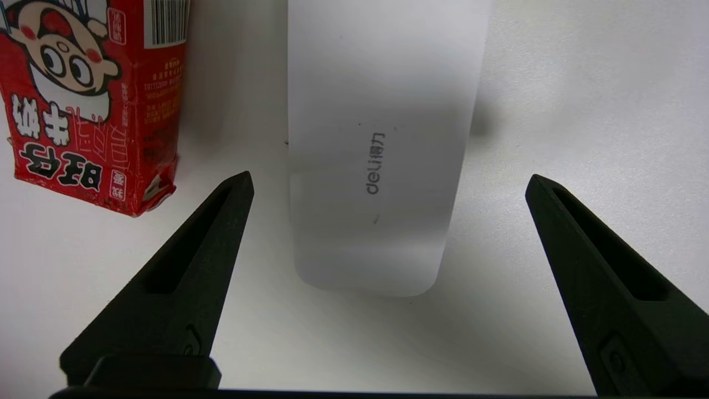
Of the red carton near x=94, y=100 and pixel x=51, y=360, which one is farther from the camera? pixel x=51, y=360
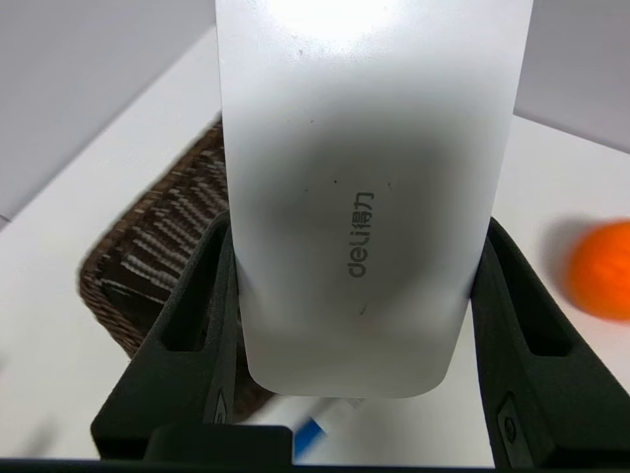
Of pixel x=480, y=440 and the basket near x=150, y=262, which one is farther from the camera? basket near x=150, y=262
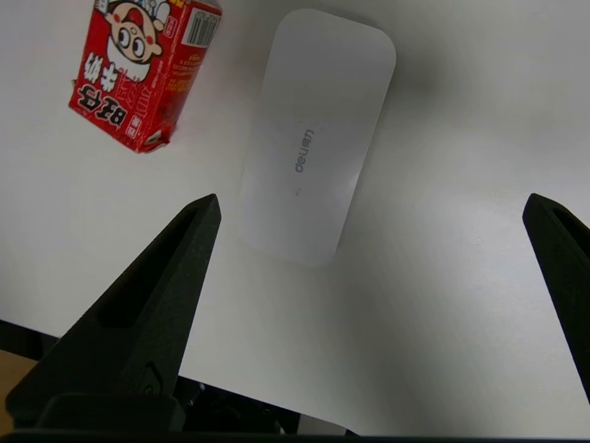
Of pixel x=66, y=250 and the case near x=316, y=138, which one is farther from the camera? pixel x=66, y=250
